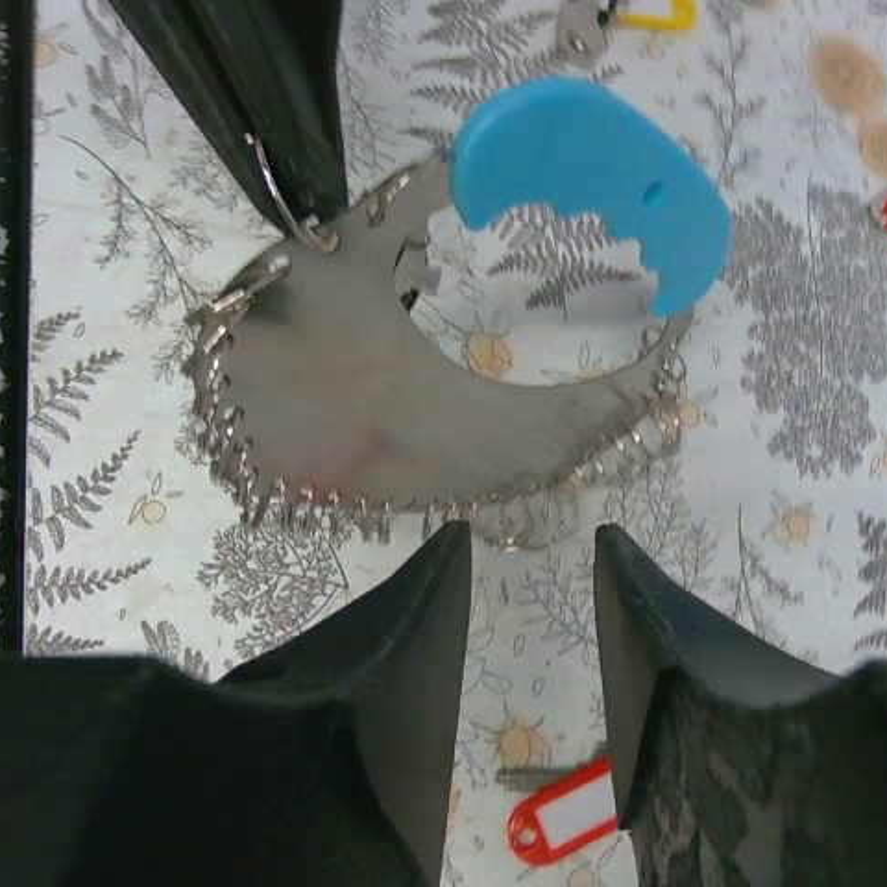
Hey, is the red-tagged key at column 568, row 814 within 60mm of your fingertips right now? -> no
